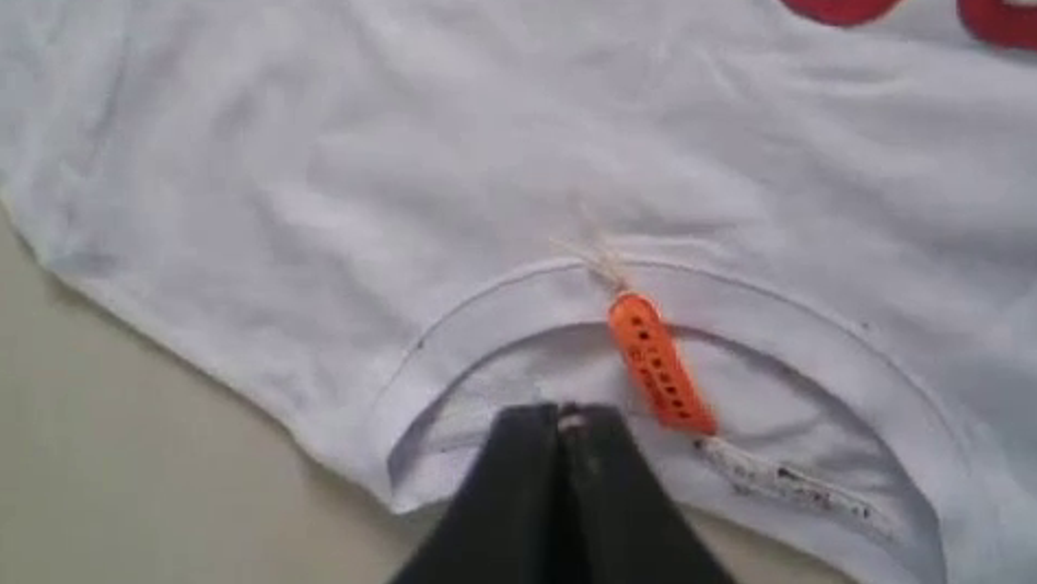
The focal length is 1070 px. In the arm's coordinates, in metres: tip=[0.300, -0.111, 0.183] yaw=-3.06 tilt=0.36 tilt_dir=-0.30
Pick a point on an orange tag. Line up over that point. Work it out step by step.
Orange tag: at (661, 361)
Going straight down, the gripper lands at: (795, 161)
Offset right in the image ≈ -0.034 m
Offset up in the image ≈ -0.058 m
Image right, in the arm's axes = (cos(yaw), sin(yaw)) = (cos(-3.06), sin(-3.06)) = (-0.997, -0.082)
Image up, in the arm's axes = (-sin(yaw), cos(yaw)) = (0.082, -0.997)
Move = offset right * image right + offset up * image up = -0.034 * (-0.997, -0.082) + (-0.058) * (0.082, -0.997) = (0.029, 0.061) m
New position = tip + move = (0.300, -0.111) + (0.029, 0.061) = (0.329, -0.050) m
Distance to move = sqrt(0.029^2 + 0.061^2) = 0.068 m
Lined up already (within 0.02 m)? 0.068 >= 0.02, so no
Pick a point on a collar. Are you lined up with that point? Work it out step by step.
Collar: at (449, 348)
Going straight down, the gripper lands at: (795, 161)
Offset right in the image ≈ -0.108 m
Offset up in the image ≈ -0.069 m
Image right, in the arm's axes = (cos(yaw), sin(yaw)) = (cos(-3.06), sin(-3.06)) = (-0.997, -0.082)
Image up, in the arm's axes = (-sin(yaw), cos(yaw)) = (0.082, -0.997)
Move = offset right * image right + offset up * image up = -0.108 * (-0.997, -0.082) + (-0.069) * (0.082, -0.997) = (0.102, 0.078) m
New position = tip + move = (0.300, -0.111) + (0.102, 0.078) = (0.402, -0.033) m
Distance to move = sqrt(0.102^2 + 0.078^2) = 0.128 m
Lined up (within 0.02 m)? 0.128 >= 0.02, so no
